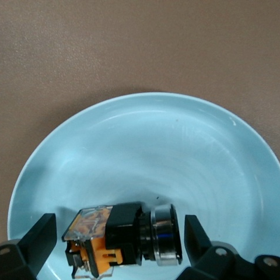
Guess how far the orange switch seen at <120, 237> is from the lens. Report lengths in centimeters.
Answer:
12.8 centimeters
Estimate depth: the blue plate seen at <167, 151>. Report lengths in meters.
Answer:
0.154 meters
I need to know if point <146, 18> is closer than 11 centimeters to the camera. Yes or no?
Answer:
No
